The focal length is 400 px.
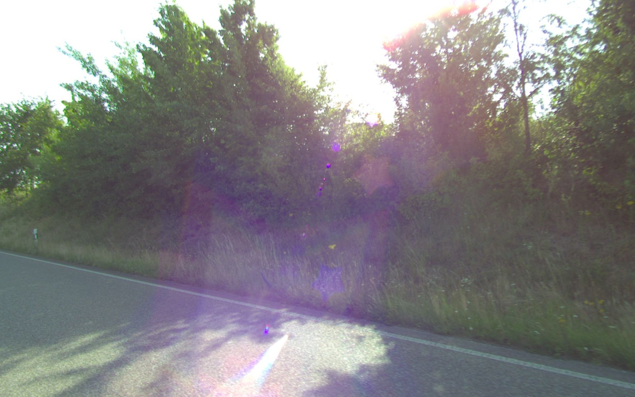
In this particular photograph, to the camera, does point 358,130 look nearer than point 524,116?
No

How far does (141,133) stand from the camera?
15.0 m

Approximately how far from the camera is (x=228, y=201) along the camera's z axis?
1567cm

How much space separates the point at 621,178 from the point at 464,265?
139 inches

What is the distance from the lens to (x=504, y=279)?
24.4 ft

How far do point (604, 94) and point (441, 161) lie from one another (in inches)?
132

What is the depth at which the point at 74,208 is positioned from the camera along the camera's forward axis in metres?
26.3

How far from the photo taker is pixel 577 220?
8002 millimetres

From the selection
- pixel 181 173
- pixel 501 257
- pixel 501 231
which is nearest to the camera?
pixel 501 257

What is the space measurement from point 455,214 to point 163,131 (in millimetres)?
10911

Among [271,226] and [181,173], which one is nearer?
[271,226]

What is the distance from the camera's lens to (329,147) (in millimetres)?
14021

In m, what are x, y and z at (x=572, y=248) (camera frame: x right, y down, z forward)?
(4.70, 0.89, 7.55)

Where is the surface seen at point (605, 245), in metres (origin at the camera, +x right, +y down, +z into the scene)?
(5.11, 0.82, 7.29)

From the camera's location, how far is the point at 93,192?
71.3ft

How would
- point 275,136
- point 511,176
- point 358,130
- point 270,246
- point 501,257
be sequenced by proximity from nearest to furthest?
point 501,257 < point 511,176 < point 270,246 < point 275,136 < point 358,130

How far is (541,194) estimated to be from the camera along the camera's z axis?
28.3 ft

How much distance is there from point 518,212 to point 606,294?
2.71 metres

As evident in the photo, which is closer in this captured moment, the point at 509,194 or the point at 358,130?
the point at 509,194

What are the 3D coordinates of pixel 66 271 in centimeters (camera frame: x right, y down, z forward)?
(-708, 201, 1112)

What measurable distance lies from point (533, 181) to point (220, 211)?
10945 millimetres

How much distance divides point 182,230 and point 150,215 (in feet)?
11.8

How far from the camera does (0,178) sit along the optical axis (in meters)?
39.0
